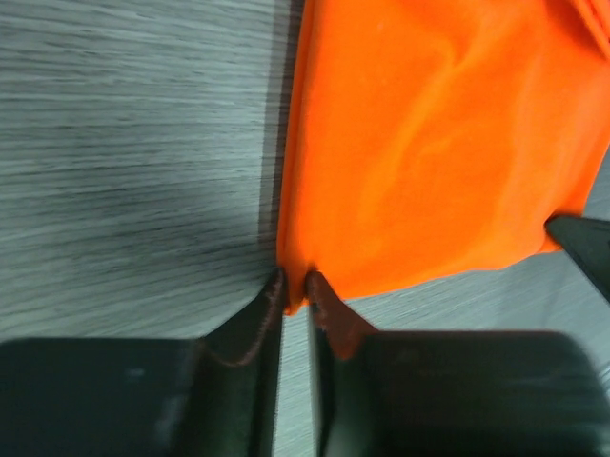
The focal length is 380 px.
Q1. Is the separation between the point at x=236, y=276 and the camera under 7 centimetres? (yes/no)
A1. no

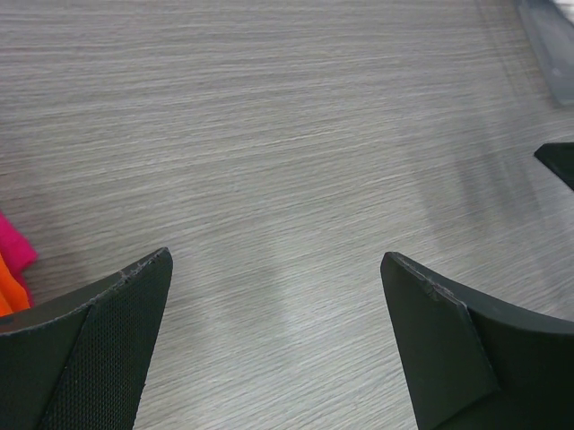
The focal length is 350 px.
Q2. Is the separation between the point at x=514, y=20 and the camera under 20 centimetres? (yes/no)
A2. no

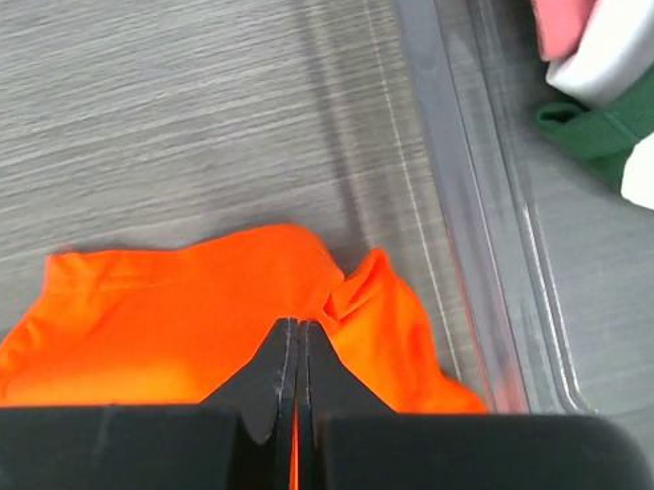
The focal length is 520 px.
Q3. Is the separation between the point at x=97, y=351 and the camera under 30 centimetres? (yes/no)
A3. yes

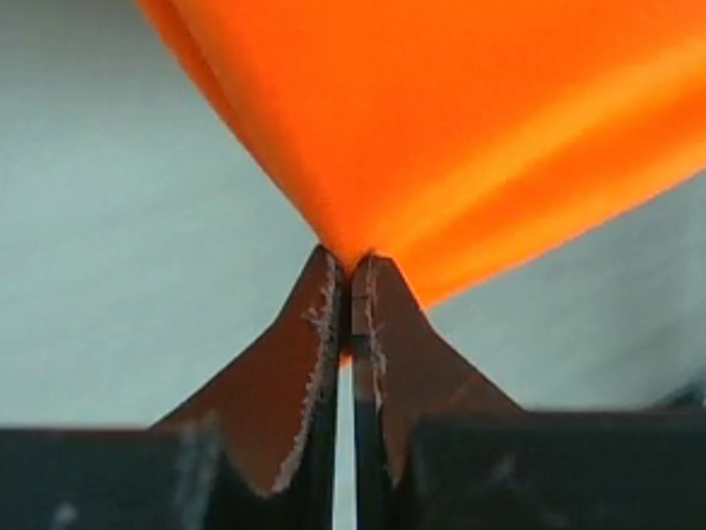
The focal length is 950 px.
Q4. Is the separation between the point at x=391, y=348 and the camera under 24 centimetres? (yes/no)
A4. yes

